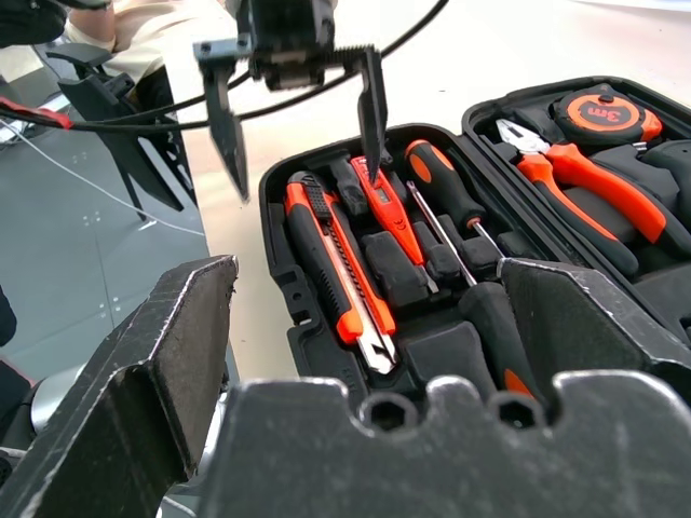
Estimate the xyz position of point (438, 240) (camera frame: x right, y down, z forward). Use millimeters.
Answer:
(57, -9, 249)

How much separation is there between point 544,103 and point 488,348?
217mm

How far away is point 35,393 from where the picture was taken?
14.18 inches

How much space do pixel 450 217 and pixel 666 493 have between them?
0.226 metres

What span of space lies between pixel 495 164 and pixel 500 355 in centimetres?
13.3

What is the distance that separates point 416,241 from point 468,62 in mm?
266

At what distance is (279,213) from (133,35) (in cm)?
108.4

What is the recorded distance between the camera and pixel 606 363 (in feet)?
0.212

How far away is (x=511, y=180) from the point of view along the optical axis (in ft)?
0.848

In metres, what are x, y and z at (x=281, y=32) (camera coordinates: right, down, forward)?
(-0.030, -0.112, 0.215)

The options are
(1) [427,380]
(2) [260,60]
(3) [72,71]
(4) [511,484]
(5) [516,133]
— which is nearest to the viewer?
(4) [511,484]

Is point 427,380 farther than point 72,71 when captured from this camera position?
No

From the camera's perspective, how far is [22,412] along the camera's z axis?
34.5 centimetres

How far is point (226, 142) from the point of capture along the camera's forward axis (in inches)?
9.54

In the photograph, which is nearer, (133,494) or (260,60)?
(133,494)

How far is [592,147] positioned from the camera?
0.283m

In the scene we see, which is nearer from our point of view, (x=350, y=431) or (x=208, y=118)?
(x=350, y=431)

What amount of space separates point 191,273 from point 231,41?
18.8cm

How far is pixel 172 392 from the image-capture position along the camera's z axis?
0.063m

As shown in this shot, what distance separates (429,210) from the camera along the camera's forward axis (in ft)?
0.853

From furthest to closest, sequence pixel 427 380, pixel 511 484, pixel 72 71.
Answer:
pixel 72 71, pixel 427 380, pixel 511 484

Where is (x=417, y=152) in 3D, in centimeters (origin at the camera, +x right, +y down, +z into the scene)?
(5.1, -7.0, 29.1)

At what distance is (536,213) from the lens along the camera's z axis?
24.1cm
